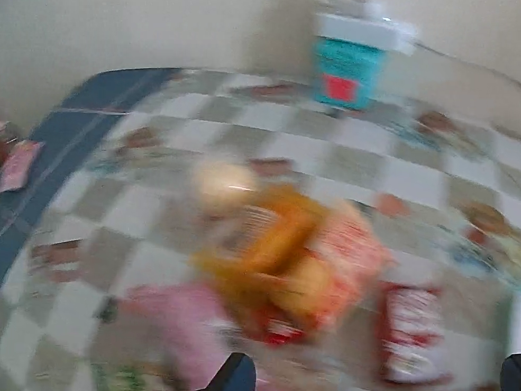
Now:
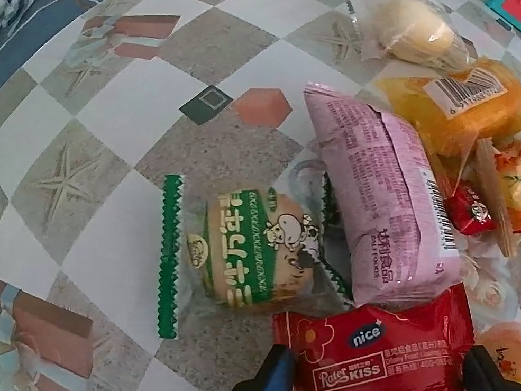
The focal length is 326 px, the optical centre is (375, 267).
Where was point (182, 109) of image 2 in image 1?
[97, 316]
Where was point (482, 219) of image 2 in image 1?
[283, 332]
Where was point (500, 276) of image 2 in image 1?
[326, 366]
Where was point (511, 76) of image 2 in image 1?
[293, 195]
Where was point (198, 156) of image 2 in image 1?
[111, 345]
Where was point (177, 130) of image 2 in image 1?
[98, 331]
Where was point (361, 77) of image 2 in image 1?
[194, 250]
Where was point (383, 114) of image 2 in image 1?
[180, 293]
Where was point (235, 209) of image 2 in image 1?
[125, 377]
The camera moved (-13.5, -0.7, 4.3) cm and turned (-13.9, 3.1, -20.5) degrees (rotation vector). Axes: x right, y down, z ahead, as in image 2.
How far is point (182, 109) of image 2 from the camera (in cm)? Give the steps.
In image 1: (97, 316)
Lens distortion: too large to triangulate
Estimated depth ~ 13.7 cm
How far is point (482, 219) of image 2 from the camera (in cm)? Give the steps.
In image 1: (283, 332)
Lens distortion: small
Without the rotation = (283, 332) rotated by (13.9, -3.1, 20.5) degrees = (261, 214)
Disparity in x = 261 - 482 = -221 px
Pixels from centre = 261 - 375 = -114 px
Depth = (focal length * move right - pixels from centre * move ahead) / disparity = (326 * (-13.5) - (-114) * 4.3) / (-221) = (-4401 - (-490.2)) / (-221) = -3910.8 / (-221) = 17.7 cm
